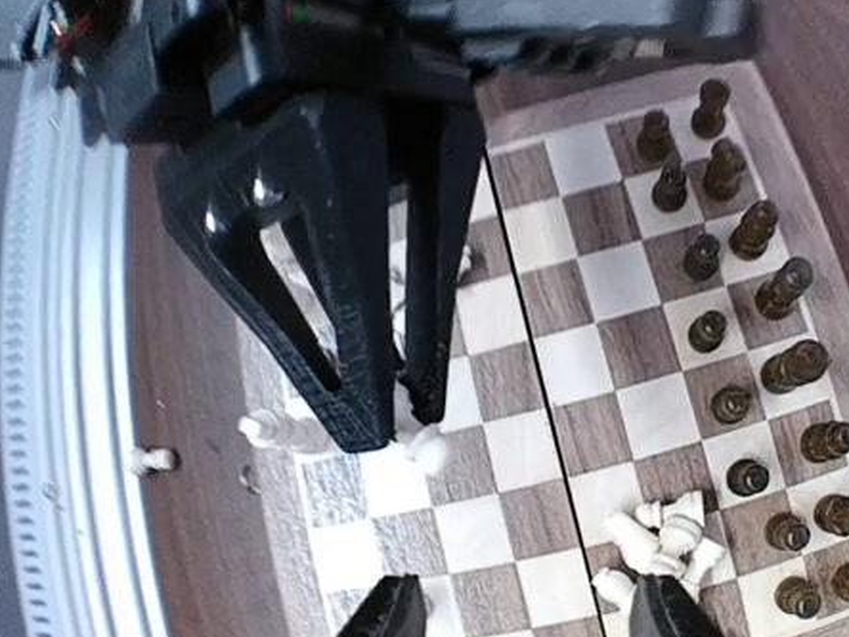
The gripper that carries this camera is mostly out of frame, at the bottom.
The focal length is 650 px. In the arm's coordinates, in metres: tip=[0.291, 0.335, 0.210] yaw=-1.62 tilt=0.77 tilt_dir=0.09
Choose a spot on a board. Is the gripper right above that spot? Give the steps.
Board: pixel (576, 421)
Going straight down, the gripper lands at: (582, 534)
Gap right in the picture ≈ -0.001 m
Gap up in the picture ≈ 0.048 m
Picture right, in the arm's axes = (cos(yaw), sin(yaw)) = (cos(-1.62), sin(-1.62)) = (-0.049, -0.999)
Picture up, in the arm's axes = (-sin(yaw), cos(yaw)) = (0.999, -0.049)
Move = gap right × picture right + gap up × picture up = -0.001 × (-0.049, -0.999) + 0.048 × (0.999, -0.049) = (0.048, -0.001) m
Target = tip + move = (0.291, 0.335) + (0.048, -0.001) = (0.339, 0.334) m
Distance to move = √(0.048² + (-0.001)²) = 0.048 m
Lined up (within 0.02 m)? 0.048 ≥ 0.02, so no
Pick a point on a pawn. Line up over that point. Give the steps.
Pawn: pixel (750, 238)
Going straight down, the gripper lands at: (582, 534)
Gap right in the picture ≈ 0.075 m
Gap up in the picture ≈ 0.115 m
Picture right, in the arm's axes = (cos(yaw), sin(yaw)) = (cos(-1.62), sin(-1.62)) = (-0.049, -0.999)
Picture up, in the arm's axes = (-sin(yaw), cos(yaw)) = (0.999, -0.049)
Move = gap right × picture right + gap up × picture up = 0.075 × (-0.049, -0.999) + 0.115 × (0.999, -0.049) = (0.111, -0.081) m
Target = tip + move = (0.291, 0.335) + (0.111, -0.081) = (0.402, 0.254) m
Distance to move = √(0.111² + (-0.081)²) = 0.137 m
Already lined up (within 0.02 m)? 0.137 ≥ 0.02, so no
